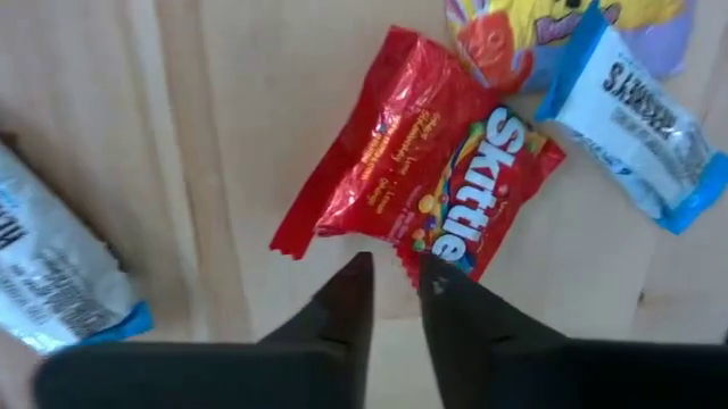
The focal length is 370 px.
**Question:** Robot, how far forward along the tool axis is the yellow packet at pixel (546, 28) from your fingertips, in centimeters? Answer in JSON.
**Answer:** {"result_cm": 2.3}

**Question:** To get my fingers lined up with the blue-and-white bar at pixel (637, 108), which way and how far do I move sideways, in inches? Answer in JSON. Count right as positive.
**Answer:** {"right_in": 2.8}

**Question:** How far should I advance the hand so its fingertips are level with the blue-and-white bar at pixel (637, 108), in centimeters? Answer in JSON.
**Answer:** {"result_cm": 1.8}

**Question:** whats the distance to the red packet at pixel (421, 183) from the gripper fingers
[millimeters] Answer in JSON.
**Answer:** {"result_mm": 27}

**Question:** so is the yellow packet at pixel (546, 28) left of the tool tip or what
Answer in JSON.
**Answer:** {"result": false}

